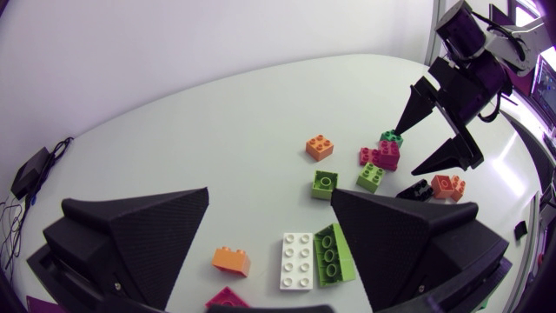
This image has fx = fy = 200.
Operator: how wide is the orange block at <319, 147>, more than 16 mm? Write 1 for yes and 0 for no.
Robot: 1
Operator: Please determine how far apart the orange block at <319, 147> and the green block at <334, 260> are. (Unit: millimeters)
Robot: 165
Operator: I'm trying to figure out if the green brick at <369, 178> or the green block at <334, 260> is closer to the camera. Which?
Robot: green block
